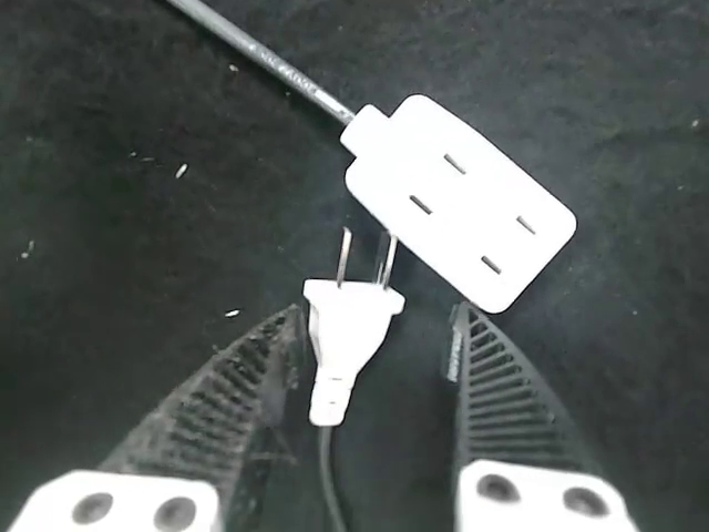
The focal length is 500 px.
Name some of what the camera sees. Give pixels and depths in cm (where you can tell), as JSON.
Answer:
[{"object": "white outlet block", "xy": [461, 201], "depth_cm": 11.6}, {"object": "grey cable", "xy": [266, 59]}, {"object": "black tabletop", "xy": [110, 222], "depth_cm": 13.8}, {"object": "white two-prong plug", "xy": [349, 333], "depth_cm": 12.4}]

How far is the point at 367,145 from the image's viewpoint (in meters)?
0.121

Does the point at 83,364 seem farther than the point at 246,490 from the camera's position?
Yes

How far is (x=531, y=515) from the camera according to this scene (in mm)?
72

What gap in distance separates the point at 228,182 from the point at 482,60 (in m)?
0.074

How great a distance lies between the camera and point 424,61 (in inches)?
5.20

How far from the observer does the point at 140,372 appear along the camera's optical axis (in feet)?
0.460

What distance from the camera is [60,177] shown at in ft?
0.453

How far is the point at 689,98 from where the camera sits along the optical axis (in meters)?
0.130

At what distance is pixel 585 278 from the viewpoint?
0.439 ft

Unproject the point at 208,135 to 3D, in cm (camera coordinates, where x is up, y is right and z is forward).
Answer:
(3.3, -3.7, 13.5)

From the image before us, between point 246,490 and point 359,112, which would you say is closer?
point 246,490

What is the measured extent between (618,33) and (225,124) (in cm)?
10.5

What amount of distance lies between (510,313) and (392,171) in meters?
0.051

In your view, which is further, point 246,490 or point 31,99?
point 31,99

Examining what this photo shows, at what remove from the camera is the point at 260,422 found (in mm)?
96

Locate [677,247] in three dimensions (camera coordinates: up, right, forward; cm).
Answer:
(0.3, 8.6, 13.3)

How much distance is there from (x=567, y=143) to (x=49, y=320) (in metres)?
0.148
